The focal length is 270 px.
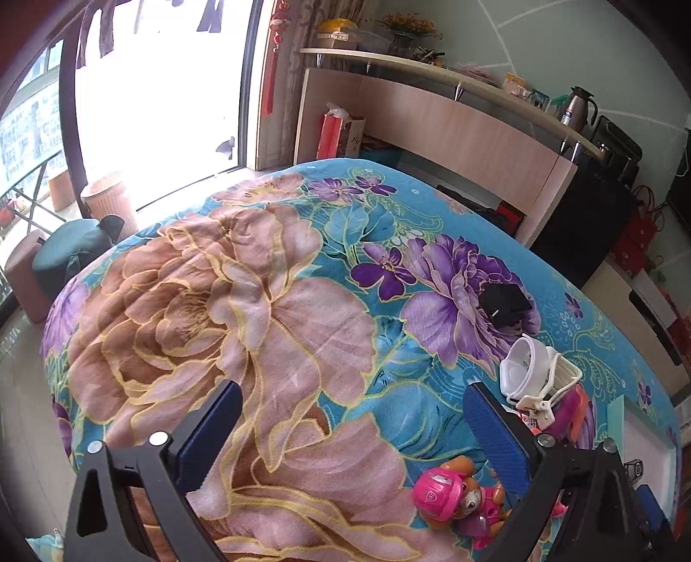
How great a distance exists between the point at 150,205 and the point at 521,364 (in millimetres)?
1548

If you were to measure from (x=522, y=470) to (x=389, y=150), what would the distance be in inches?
65.30

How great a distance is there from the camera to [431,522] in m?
0.111

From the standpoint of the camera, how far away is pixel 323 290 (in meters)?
0.221

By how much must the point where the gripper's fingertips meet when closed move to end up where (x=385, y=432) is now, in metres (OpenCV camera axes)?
(0.022, 0.047, 0.025)

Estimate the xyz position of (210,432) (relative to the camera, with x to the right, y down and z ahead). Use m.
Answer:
(-0.050, 0.045, 0.077)

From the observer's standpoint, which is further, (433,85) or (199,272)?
(433,85)

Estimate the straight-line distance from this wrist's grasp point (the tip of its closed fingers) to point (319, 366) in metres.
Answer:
0.052

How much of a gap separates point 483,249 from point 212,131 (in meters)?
1.721

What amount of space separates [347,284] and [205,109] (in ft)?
5.580

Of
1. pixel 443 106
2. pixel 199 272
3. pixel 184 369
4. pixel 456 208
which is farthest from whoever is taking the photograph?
pixel 443 106

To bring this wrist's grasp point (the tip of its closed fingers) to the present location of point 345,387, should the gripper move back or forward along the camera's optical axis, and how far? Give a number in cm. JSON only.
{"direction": "forward", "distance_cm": 4.1}

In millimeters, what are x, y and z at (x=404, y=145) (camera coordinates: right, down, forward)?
(308, -922, 1310)

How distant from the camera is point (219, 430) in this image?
8.3 cm

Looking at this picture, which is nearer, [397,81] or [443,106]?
[443,106]

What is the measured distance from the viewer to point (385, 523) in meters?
0.117

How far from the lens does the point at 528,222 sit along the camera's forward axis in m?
0.986

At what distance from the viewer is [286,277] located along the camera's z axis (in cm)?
22.1

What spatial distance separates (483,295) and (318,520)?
0.253 m

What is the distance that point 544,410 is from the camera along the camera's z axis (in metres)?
0.148

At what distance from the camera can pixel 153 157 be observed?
104.3 cm

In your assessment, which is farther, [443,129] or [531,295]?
[443,129]

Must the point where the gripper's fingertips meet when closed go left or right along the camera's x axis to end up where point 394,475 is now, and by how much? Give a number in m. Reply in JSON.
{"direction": "right", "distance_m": 0.027}

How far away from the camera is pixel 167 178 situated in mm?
1186

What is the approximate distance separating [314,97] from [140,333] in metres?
1.374

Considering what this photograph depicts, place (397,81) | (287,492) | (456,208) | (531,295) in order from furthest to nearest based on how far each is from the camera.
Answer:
(397,81), (456,208), (531,295), (287,492)

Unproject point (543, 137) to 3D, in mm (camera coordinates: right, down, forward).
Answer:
(1062, -918, 945)
